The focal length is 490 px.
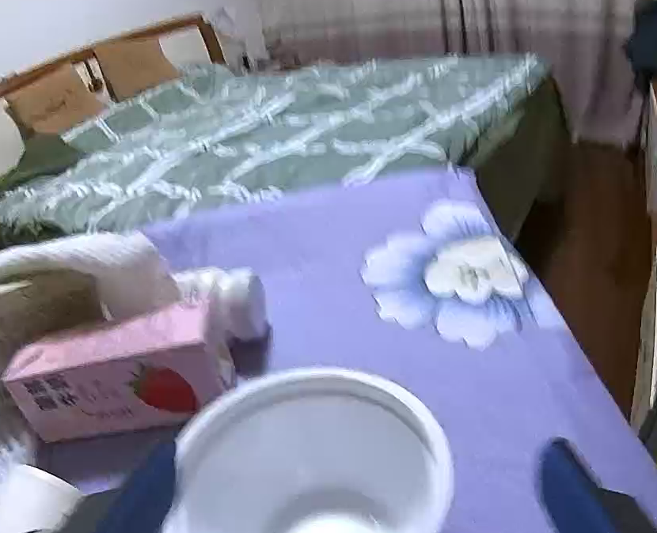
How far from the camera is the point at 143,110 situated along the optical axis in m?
2.20

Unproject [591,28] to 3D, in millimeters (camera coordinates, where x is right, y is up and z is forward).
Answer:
(1477, 1422, 2270)

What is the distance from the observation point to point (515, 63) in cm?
187.0

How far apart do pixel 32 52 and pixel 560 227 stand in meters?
2.77

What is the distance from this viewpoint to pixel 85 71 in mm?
2313

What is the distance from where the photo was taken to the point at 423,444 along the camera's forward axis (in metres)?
0.14

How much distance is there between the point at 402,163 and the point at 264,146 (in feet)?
1.55

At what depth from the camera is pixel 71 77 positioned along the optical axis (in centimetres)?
217.0

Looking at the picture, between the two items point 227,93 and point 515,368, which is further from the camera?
point 227,93

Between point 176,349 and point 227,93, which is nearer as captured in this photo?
point 176,349

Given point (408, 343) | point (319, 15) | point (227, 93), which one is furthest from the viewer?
point (319, 15)

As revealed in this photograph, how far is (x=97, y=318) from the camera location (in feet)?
0.87

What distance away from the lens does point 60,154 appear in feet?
5.83

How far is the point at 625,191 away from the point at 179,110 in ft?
7.28

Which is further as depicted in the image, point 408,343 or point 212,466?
point 408,343

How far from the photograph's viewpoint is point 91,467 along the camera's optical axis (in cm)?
22.0

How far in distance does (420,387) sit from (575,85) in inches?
113.50

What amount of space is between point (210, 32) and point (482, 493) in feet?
11.07

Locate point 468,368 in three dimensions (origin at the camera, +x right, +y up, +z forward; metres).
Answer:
(0.071, -0.051, 0.235)

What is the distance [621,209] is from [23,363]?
2299 mm

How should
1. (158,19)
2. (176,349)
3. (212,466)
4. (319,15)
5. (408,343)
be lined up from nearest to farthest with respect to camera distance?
(212,466) → (176,349) → (408,343) → (158,19) → (319,15)

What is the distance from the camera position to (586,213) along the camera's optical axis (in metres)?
1.95

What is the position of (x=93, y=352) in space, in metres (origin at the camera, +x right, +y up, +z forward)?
(-0.119, -0.040, 0.222)
